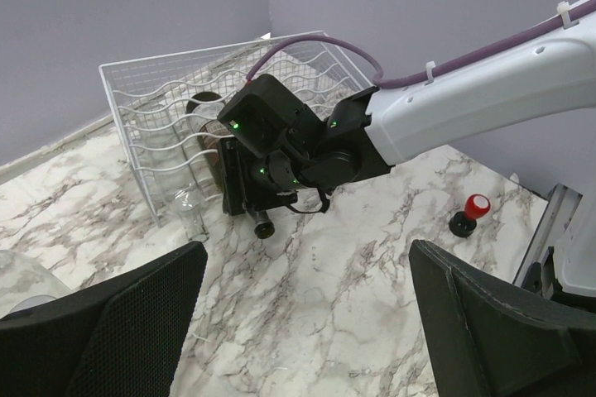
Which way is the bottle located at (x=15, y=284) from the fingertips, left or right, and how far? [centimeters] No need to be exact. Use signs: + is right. -23
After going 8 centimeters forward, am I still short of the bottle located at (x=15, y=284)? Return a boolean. false
